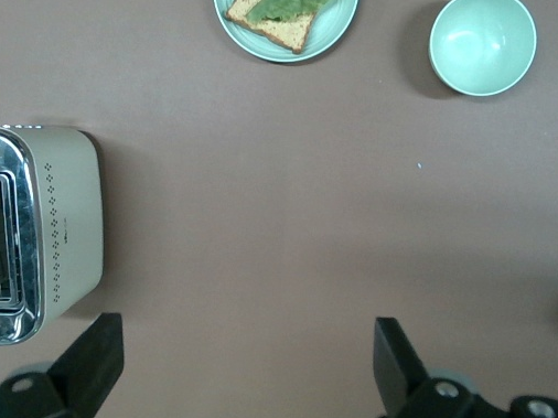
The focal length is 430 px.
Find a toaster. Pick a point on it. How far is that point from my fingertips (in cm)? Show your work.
Where the fingertips would meet: pixel (249, 340), depth ~ 16.4 cm
Toaster: pixel (23, 182), depth ~ 46.2 cm
Forward = object depth - fingertip depth = 46.2 - 16.4 = 29.8 cm
Right of the fingertips ~ -26.4 cm
Down from the fingertips ~ -5.8 cm
Total distance = sqrt(forward**2 + right**2 + down**2) = sqrt(29.8**2 + (-26.4)**2 + (-5.8)**2) = 40.2 cm
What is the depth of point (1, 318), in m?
0.488
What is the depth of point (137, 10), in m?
0.610
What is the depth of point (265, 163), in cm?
62.5
